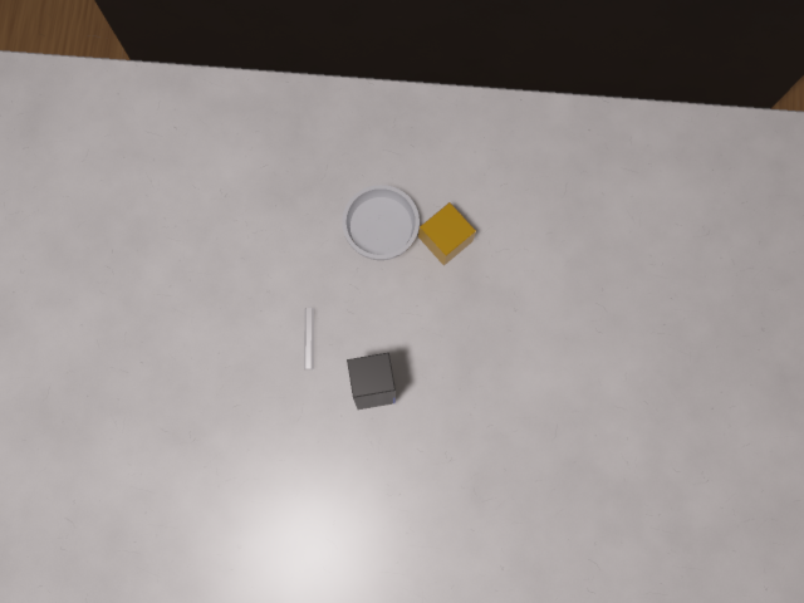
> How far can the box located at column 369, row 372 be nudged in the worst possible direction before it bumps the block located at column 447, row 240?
Approx. 3 inches
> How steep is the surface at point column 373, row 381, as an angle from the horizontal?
Approx. 0°
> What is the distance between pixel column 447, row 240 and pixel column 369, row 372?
Approx. 5 inches
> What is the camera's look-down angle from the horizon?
Approx. 78°
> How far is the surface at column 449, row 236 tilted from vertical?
Approx. 90°
